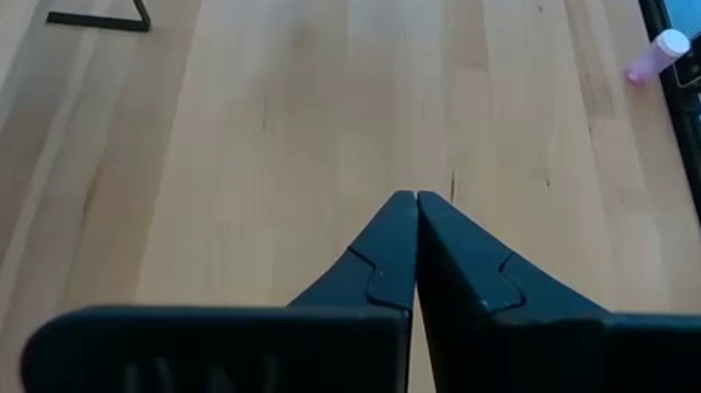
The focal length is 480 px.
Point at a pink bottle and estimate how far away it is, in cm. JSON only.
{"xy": [667, 48], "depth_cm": 43.7}
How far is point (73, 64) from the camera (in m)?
0.411
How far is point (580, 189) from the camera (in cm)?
42.9
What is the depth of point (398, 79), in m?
0.451
